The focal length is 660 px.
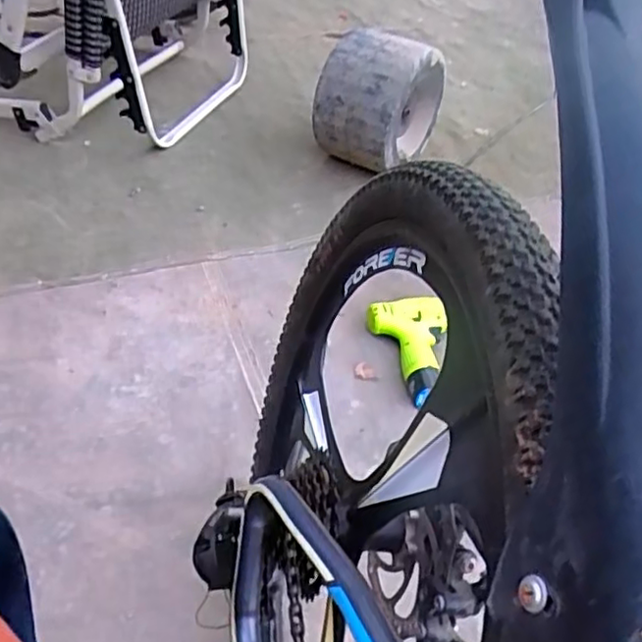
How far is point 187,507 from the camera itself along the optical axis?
0.773 metres

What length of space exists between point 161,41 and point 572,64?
1.297m

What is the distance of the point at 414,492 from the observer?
39.9 centimetres

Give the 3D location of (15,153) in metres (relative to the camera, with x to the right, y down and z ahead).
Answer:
(-0.581, -0.318, 1.254)

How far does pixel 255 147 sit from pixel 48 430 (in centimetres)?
63.6

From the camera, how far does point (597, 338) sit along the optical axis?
0.214m

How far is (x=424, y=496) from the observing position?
391 mm

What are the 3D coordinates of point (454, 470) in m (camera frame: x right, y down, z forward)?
(0.074, 0.083, 0.366)

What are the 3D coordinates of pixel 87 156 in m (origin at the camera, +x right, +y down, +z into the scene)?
(-0.438, -0.309, 1.241)

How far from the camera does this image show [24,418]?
2.795 feet

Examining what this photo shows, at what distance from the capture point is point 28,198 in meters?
1.163

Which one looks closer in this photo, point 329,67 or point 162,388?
point 162,388

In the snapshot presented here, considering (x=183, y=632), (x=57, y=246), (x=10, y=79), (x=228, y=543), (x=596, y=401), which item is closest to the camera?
(x=596, y=401)

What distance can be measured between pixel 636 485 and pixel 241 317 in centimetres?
83.8

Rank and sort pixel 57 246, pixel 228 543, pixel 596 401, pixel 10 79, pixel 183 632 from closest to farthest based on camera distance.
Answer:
pixel 596 401
pixel 228 543
pixel 183 632
pixel 57 246
pixel 10 79

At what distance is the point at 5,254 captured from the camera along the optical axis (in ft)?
3.491

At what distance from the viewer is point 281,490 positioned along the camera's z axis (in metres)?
0.416

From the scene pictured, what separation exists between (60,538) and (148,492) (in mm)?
107

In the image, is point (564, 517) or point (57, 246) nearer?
point (564, 517)

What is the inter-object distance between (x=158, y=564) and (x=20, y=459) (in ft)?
0.738

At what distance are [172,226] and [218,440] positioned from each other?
1.399 ft

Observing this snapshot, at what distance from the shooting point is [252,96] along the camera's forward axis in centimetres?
135.0

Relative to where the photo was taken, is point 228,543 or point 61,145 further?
point 61,145
